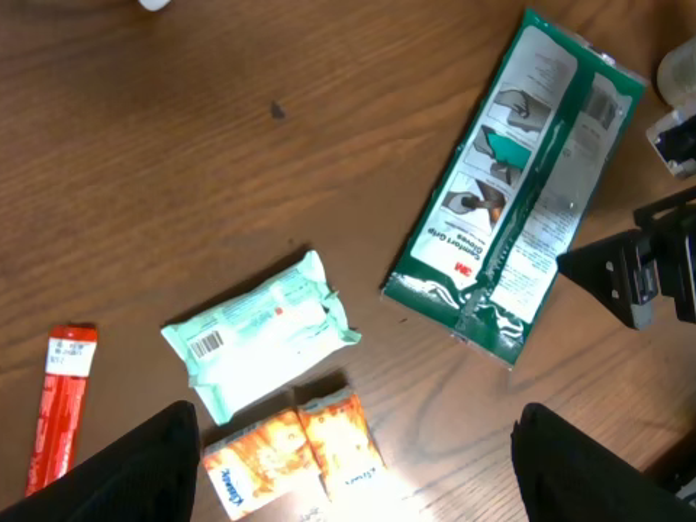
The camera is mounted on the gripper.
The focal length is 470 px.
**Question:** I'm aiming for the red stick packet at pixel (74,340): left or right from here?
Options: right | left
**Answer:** left

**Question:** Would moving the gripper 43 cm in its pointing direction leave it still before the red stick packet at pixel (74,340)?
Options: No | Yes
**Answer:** No

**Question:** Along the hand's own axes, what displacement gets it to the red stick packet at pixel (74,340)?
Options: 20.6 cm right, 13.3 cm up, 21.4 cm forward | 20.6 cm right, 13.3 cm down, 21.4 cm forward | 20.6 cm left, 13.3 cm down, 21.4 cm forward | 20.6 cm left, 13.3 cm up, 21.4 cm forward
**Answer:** 20.6 cm left, 13.3 cm down, 21.4 cm forward

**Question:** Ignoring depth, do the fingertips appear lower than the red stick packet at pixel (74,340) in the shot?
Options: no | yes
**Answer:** yes

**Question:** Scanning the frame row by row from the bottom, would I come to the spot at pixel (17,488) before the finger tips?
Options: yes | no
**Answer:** yes

